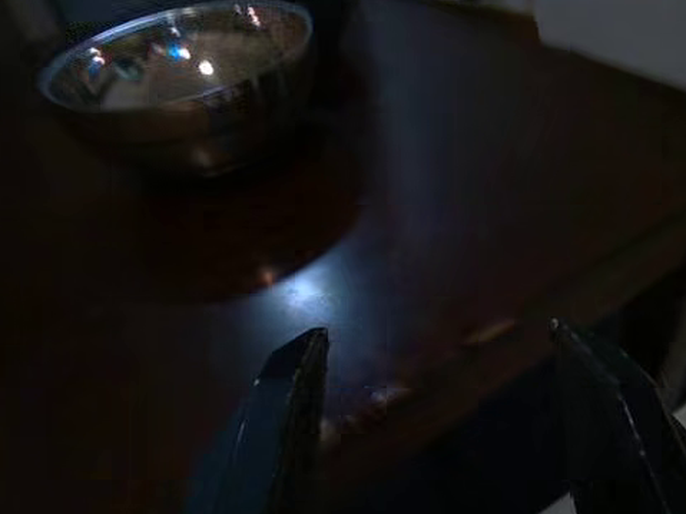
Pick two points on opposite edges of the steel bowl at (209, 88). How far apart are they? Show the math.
Real size ≈ 14.7 cm
Opposite edges: (63, 117), (311, 69)
Apparent size = sqrt((311 - 63)^2 + (117 - 69)^2) = 253 px
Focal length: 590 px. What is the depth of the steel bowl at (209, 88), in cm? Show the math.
Distance = focal length * real size / apparent size = 590 * 14.7 / 253 = 34.3 cm
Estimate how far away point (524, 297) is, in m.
0.263
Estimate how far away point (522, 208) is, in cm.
31.4
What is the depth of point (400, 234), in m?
0.310
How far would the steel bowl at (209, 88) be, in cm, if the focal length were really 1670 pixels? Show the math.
Distance = focal length * real size / apparent size = 1670 * 14.7 / 253 = 97.0 cm
